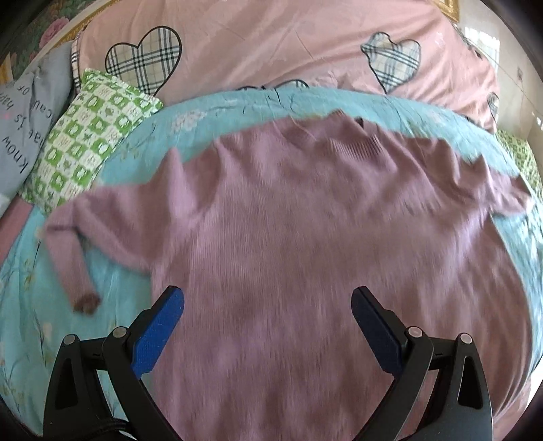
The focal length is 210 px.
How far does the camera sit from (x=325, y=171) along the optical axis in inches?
10.78

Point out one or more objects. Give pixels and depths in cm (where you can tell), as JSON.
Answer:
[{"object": "turquoise floral bedsheet", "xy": [31, 299]}, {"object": "grey printed pillow", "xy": [20, 136]}, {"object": "mauve knit sweater", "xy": [305, 244], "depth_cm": 21.4}, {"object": "green checked pillow", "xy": [85, 142]}]

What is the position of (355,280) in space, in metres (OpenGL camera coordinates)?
(0.082, -0.050, -0.183)

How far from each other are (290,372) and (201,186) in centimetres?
24.6

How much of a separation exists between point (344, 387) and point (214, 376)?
4.39 inches

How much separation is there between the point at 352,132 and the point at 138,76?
19.96 inches

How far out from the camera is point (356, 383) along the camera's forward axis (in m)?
0.131

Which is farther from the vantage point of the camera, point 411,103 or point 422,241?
point 411,103

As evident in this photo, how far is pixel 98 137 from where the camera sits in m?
0.316

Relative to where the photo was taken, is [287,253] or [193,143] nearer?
[287,253]

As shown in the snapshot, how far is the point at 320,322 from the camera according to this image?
0.551 ft

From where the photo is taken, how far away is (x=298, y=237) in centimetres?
22.0

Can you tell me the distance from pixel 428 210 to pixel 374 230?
0.107 meters

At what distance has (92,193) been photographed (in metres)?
0.258

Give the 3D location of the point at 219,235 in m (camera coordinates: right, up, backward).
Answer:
(-0.053, -0.009, -0.226)

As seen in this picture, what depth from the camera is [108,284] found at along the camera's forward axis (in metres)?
0.200

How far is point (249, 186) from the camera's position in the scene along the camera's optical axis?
0.880ft

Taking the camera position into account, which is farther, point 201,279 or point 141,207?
point 141,207
